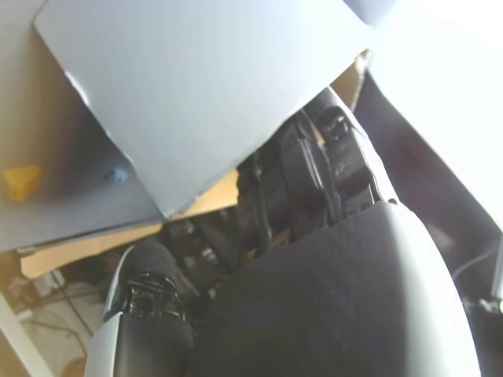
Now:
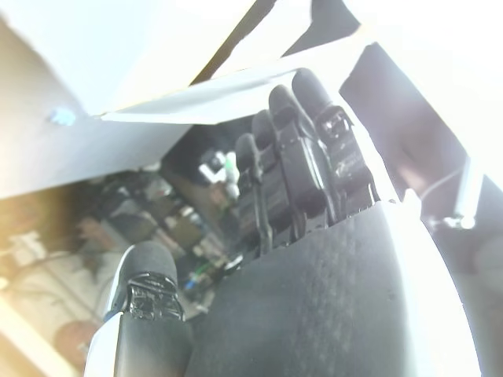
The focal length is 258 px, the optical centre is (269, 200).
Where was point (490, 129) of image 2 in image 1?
out of view
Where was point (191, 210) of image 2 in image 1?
[210, 251]
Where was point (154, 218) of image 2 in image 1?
[174, 256]
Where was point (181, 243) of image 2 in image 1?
[196, 285]
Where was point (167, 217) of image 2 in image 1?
[186, 257]
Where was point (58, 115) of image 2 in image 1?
[113, 172]
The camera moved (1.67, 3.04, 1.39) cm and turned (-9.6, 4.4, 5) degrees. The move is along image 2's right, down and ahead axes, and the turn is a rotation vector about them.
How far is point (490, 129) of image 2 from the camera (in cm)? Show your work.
In image 1: out of view, so can't triangulate
Depth by eye ≈ 37.1 cm
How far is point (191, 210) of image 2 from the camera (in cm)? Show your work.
In image 1: (210, 251)
Lens distortion: small
Without the rotation = (210, 251) rotated by (9.6, -4.4, -5) degrees = (193, 214)
Parallax in y = 214 - 210 = 4 px, too small to triangulate
Depth by eye ≈ 226.2 cm
